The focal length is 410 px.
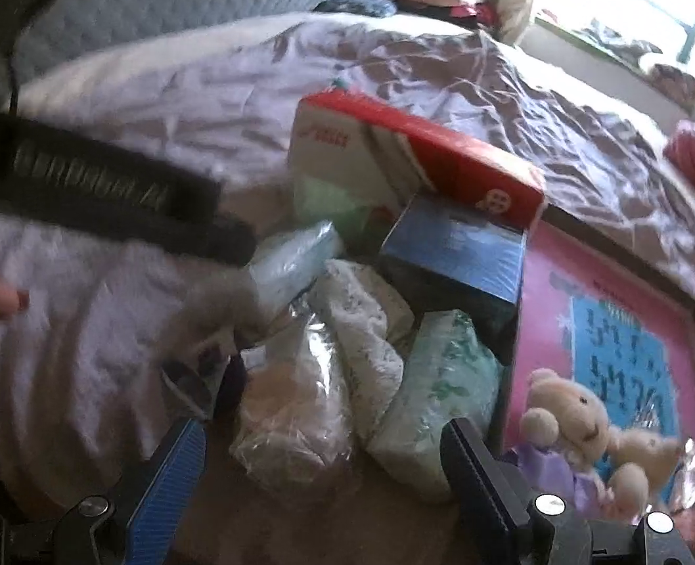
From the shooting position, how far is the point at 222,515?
0.462 ft

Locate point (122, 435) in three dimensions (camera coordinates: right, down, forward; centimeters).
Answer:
(-9.9, 6.6, 15.0)

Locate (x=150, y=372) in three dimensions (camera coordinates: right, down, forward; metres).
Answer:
(-0.094, 0.042, 0.174)

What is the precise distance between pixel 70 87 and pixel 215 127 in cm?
24.4

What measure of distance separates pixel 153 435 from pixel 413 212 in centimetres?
17.6

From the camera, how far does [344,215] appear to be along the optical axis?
24.5cm

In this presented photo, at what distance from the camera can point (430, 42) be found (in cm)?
65.9

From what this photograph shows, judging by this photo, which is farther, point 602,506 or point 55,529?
point 602,506

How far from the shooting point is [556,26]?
213.9 centimetres

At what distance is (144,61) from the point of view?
0.48 m

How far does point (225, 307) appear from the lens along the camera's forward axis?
0.19 m

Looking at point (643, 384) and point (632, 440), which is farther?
point (643, 384)

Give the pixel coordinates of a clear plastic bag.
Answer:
[294, 418]

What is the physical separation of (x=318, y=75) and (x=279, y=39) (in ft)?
0.49

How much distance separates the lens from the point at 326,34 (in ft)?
2.06

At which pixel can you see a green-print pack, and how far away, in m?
[433, 392], 0.152 m

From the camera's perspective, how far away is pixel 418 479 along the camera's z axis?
0.14 m

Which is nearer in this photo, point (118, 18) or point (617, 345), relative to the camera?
point (617, 345)

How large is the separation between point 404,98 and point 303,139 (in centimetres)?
33.5

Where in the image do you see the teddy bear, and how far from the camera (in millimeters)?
(584, 418), 158 millimeters
